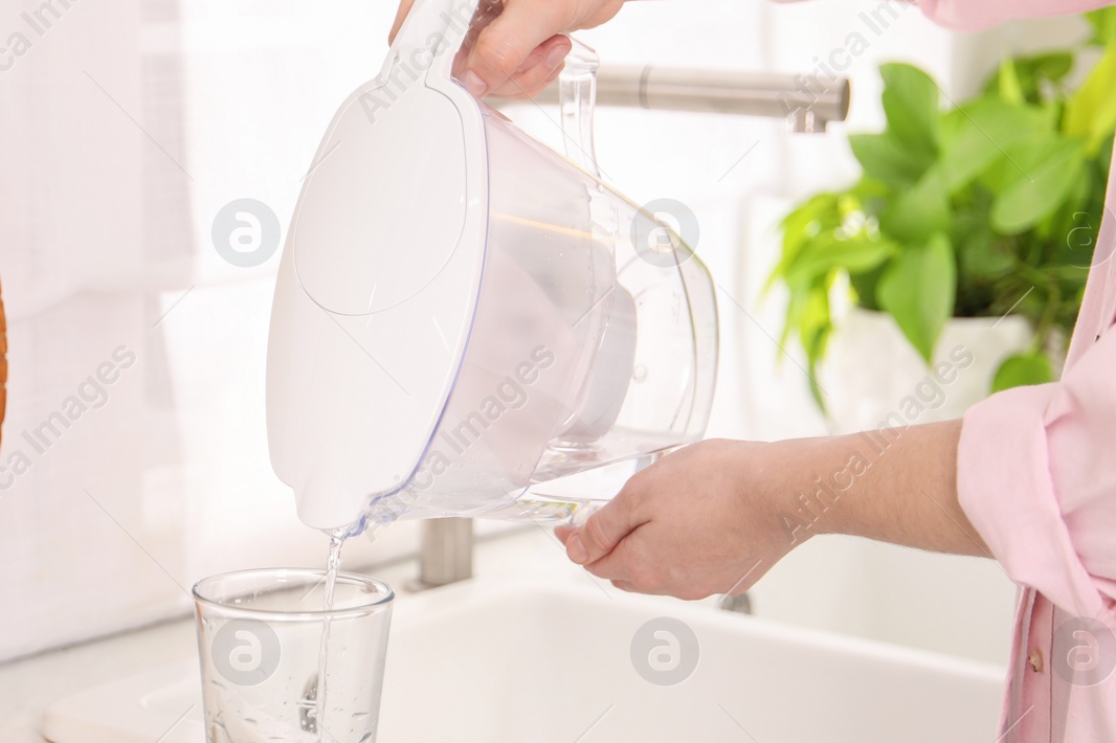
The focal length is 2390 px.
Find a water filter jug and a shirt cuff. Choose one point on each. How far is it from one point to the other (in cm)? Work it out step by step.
Water filter jug: at (473, 300), depth ≈ 99.0 cm
Shirt cuff: at (1025, 496), depth ≈ 98.5 cm
Gap across the image ≈ 24.1 cm
Depth gap = 99.0 − 98.5 = 0.5 cm
Total distance = √(gap across the image² + depth gap²) = √(24.1² + 0.5²) = 24.1 cm
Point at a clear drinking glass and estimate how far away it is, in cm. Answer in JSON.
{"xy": [291, 742], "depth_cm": 102.8}
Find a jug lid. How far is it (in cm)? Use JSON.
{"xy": [381, 275], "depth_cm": 100.8}
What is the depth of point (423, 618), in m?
1.539
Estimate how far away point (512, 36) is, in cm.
114.0
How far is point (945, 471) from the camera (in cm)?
101.7
